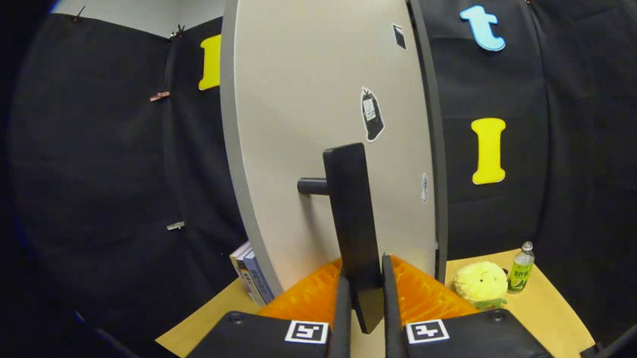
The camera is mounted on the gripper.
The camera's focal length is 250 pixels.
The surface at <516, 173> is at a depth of 82.0 cm.
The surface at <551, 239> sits 74.9 cm from the camera.
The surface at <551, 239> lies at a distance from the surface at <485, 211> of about 41.8 cm.
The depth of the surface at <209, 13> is 95.8 cm.
